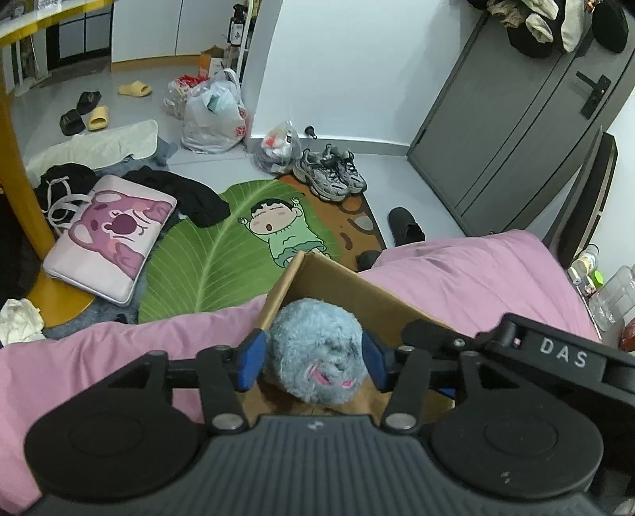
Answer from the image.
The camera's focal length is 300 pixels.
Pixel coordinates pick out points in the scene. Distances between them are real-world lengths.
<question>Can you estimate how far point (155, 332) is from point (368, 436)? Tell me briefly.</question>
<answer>distance from point (368, 436) to point (155, 332) is roughly 242 millimetres</answer>
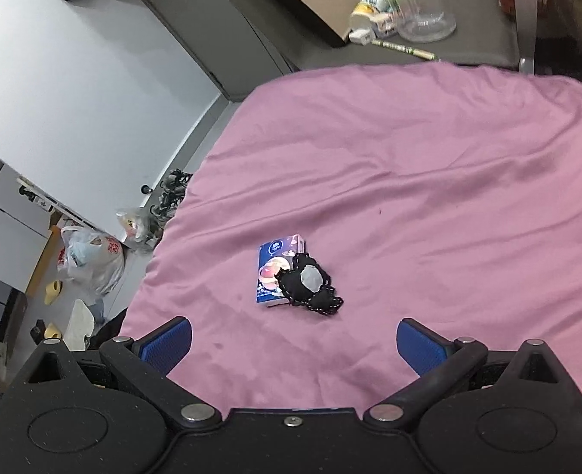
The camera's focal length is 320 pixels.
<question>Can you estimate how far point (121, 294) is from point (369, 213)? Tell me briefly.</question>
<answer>distance from point (369, 213) to point (121, 294) is roughly 1265 millimetres</answer>
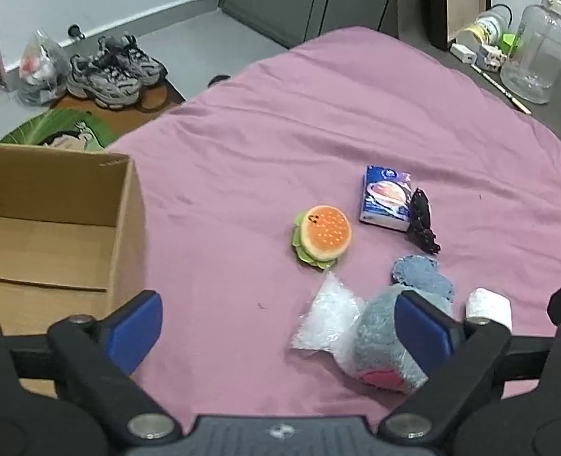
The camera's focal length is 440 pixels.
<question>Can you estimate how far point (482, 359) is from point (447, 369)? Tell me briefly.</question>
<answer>distance from point (447, 369) to point (482, 359) is roughly 9 millimetres</answer>
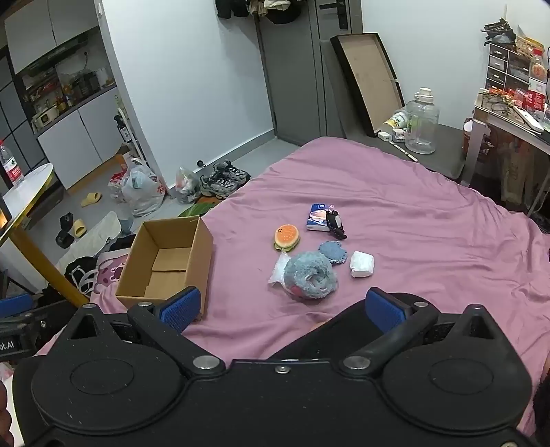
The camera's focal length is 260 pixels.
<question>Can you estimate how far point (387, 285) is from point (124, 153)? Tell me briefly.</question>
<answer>distance from point (124, 153) to point (387, 285) is roughly 1893 millimetres</answer>
